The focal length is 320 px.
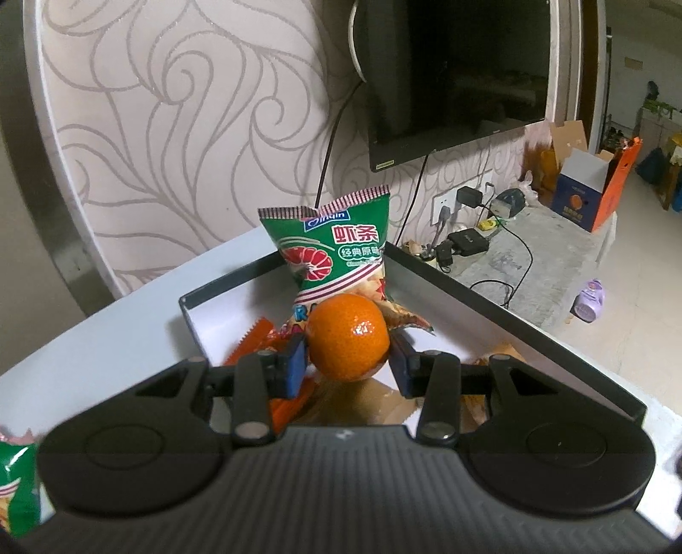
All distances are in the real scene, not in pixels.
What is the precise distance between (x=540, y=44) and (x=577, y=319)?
3.983 ft

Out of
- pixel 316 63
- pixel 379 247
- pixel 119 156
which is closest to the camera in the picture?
pixel 379 247

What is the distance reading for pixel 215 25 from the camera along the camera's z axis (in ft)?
1.03

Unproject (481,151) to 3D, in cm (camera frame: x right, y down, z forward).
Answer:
(41.2, -34.2, 86.8)

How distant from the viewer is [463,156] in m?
0.81

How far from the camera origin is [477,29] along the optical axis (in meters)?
0.51

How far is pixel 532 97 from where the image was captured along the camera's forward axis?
803 millimetres

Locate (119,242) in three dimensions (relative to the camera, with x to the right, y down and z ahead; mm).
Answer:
(-324, -30, 367)

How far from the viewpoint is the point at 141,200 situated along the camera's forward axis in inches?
14.48

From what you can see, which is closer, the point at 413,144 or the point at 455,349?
the point at 455,349

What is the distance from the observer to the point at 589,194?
891 millimetres

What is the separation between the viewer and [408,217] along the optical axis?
778 mm

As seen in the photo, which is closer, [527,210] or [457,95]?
[457,95]

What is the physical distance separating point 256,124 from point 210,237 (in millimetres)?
188

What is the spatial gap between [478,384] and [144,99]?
44.9 centimetres

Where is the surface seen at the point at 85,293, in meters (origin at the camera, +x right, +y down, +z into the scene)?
(-0.339, 0.039, 0.306)

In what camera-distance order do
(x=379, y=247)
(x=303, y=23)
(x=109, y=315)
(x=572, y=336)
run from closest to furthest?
(x=379, y=247), (x=109, y=315), (x=303, y=23), (x=572, y=336)

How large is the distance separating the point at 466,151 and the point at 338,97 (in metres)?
0.48

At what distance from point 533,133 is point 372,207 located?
1.28 m

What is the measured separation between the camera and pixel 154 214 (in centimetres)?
39.0

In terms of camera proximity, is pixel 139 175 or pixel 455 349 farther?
pixel 139 175

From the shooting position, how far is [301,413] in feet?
0.53

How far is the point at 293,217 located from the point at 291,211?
0.01 meters
